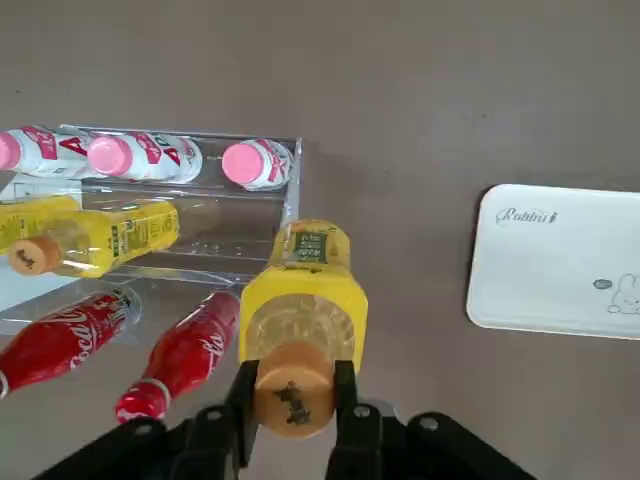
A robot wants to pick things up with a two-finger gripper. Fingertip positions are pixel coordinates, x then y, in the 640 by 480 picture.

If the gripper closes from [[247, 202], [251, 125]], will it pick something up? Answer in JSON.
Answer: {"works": true}

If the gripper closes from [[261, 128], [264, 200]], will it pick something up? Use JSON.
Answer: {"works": true}

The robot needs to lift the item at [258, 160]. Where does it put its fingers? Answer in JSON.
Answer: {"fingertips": [[252, 194], [261, 134]]}

